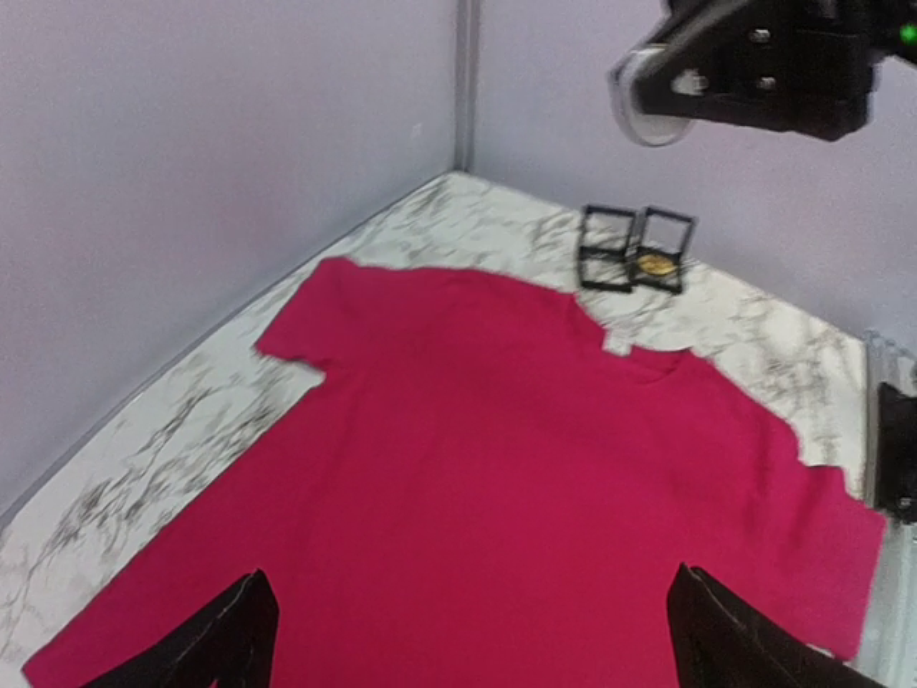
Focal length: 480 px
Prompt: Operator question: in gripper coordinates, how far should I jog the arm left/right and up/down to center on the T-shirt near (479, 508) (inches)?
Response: right by 0.3 inches, down by 7.2 inches

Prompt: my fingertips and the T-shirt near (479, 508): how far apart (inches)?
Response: 11.5 inches

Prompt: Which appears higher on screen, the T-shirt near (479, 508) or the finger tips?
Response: the T-shirt near (479, 508)

